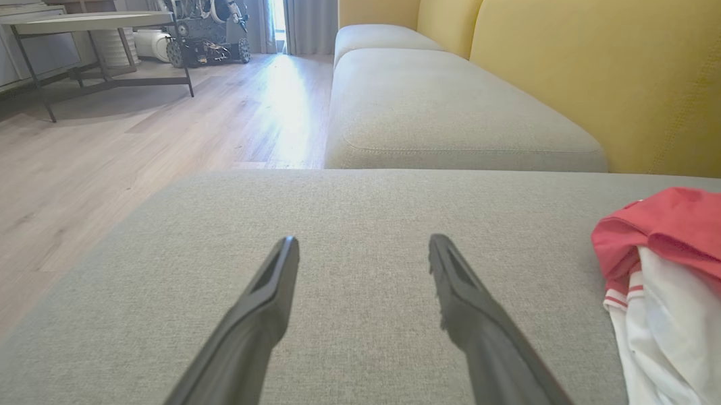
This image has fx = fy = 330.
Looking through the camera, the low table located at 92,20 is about 62 in away.
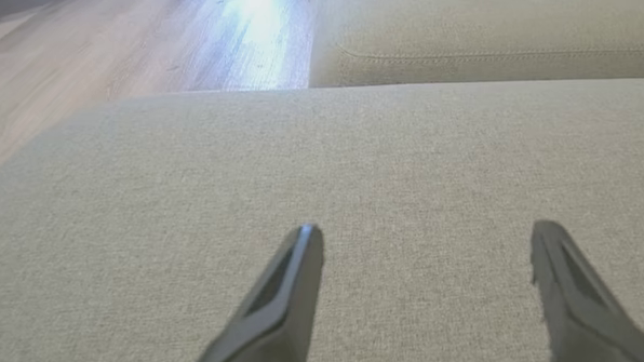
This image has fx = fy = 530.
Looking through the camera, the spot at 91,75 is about 60 in away.
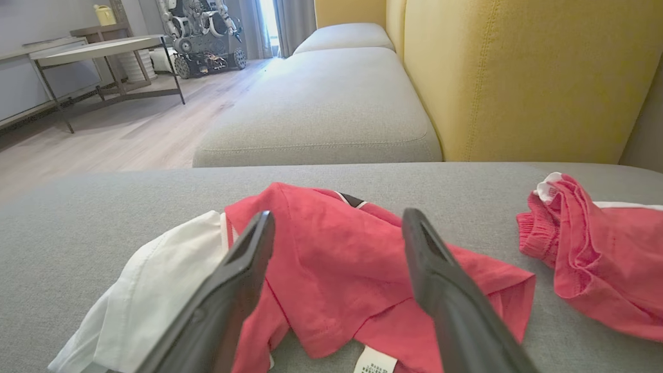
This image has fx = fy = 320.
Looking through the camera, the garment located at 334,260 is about 9 in away.
